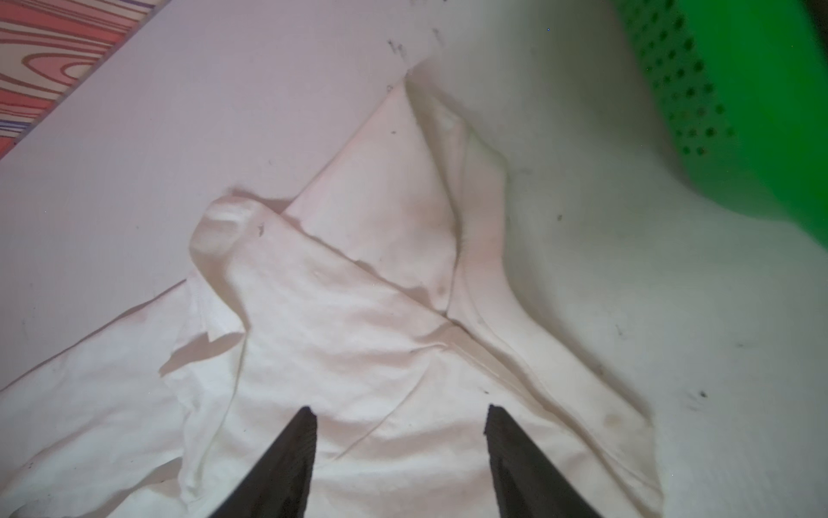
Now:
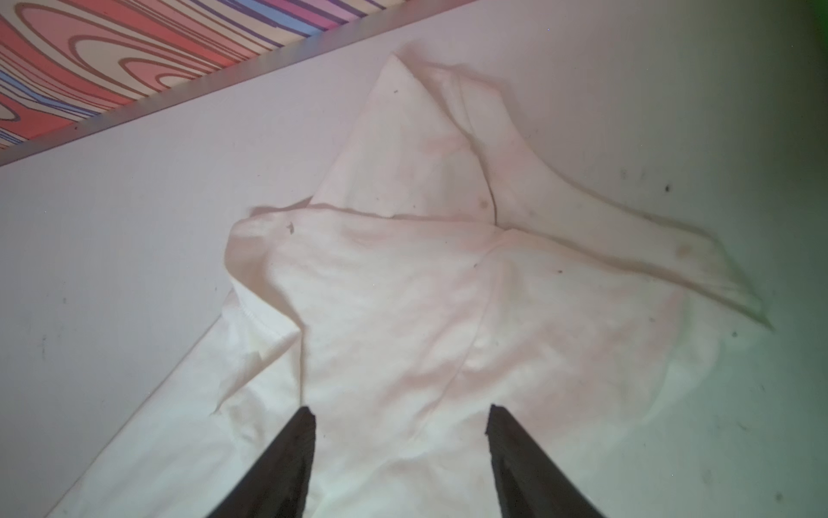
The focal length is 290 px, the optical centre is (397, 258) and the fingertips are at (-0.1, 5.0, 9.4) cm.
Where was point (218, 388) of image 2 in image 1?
[174, 341]
